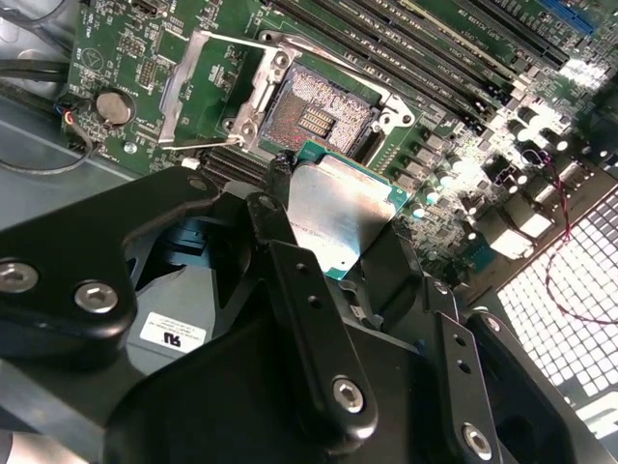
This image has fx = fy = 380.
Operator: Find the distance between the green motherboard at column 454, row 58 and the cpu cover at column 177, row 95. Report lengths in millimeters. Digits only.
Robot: 149
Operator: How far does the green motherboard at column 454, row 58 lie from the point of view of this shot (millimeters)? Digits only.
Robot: 210
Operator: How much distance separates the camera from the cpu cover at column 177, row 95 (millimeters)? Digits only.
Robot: 173
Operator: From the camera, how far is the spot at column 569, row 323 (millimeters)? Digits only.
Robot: 211
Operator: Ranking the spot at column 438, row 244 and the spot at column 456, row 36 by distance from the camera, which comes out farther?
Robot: spot at column 438, row 244
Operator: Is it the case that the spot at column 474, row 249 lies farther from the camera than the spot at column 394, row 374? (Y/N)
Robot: Y
